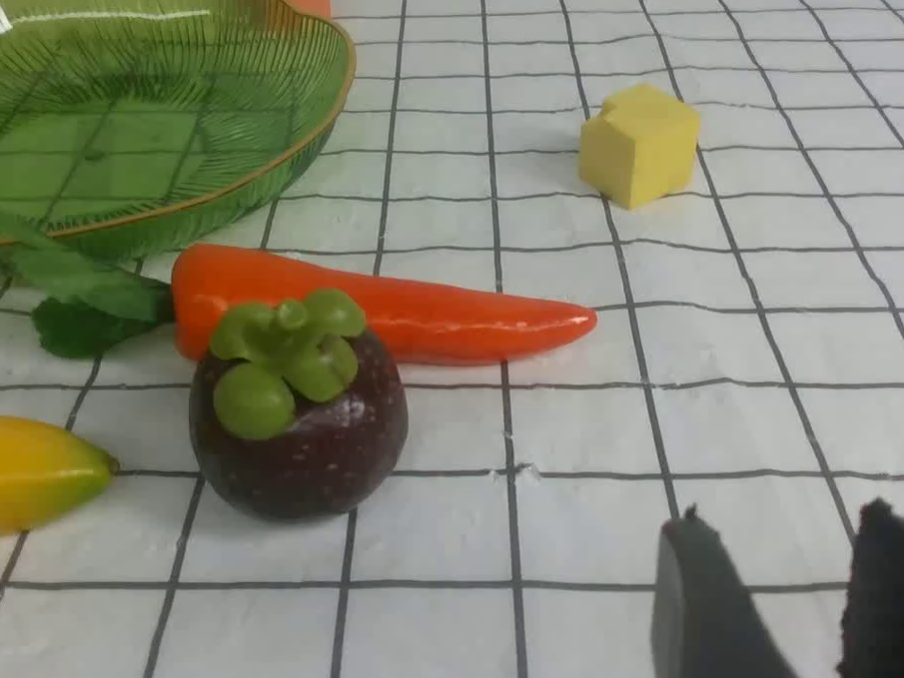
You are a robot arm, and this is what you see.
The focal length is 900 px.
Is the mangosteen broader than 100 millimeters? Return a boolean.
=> false
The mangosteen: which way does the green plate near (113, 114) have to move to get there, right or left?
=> right
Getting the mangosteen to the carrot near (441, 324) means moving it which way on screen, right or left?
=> right
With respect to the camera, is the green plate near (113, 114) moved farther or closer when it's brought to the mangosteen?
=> closer
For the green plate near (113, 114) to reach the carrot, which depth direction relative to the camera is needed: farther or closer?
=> closer
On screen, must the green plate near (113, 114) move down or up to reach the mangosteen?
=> down
